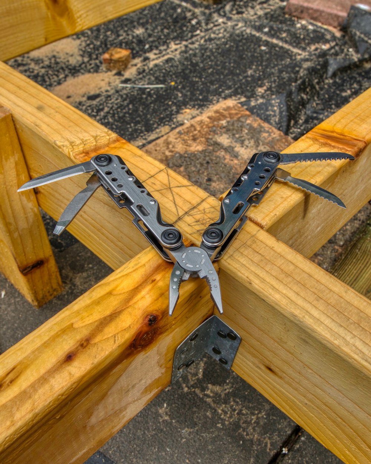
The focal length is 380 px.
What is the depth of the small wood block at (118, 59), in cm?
88.0
